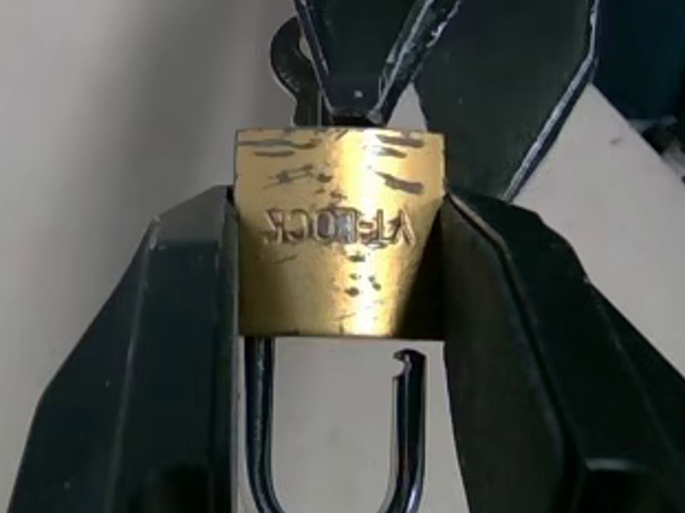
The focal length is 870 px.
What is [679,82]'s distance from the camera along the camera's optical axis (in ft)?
2.881

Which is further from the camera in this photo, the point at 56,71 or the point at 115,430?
the point at 56,71

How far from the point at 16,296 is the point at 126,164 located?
0.171 feet

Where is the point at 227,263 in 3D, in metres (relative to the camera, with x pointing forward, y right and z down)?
(0.081, -0.011, 0.000)

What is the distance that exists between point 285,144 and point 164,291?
22 millimetres

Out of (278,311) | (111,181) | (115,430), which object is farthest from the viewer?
(111,181)

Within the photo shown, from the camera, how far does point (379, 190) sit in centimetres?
8.9

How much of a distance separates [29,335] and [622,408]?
0.588ft

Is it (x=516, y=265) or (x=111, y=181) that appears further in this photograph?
(x=111, y=181)

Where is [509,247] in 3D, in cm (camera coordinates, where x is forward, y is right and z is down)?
(8.1, 1.5, -0.1)

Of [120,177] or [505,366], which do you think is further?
[120,177]

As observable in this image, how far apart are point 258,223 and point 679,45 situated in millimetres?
853

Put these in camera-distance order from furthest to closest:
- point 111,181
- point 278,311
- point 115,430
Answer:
point 111,181 → point 278,311 → point 115,430

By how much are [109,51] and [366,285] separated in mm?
214

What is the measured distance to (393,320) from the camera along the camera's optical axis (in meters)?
0.089

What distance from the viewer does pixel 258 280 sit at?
0.089m

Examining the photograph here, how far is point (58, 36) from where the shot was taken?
276mm

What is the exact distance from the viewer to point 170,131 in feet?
0.856

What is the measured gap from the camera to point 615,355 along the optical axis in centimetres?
7.1

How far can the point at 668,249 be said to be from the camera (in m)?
0.264

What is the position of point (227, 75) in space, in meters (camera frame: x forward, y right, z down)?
(0.277, -0.037, -0.059)

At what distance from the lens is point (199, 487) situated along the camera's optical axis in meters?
0.062
